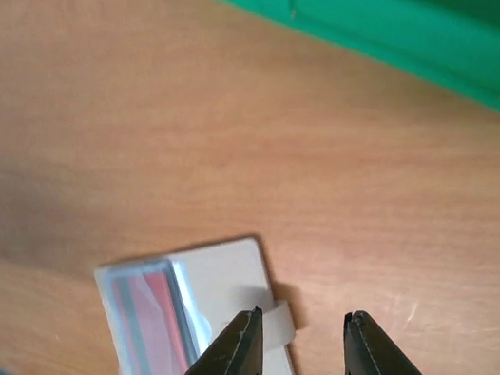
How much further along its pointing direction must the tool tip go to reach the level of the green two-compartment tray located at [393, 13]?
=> 73 mm
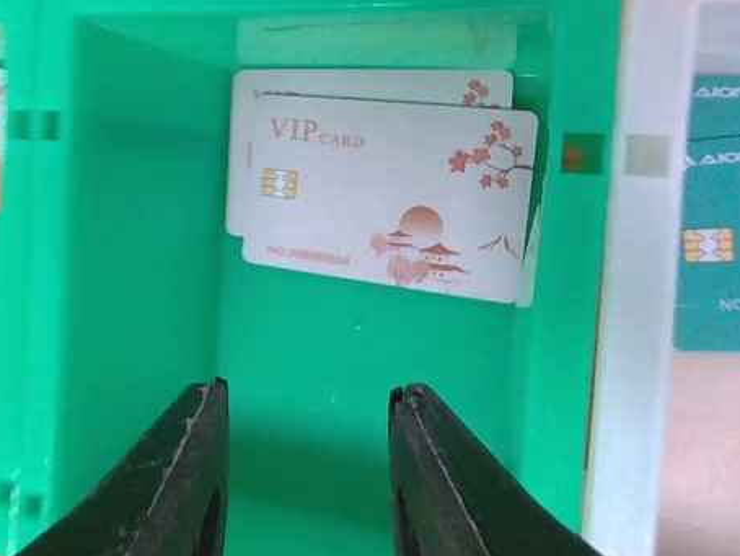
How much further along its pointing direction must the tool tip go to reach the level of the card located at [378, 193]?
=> 102 mm
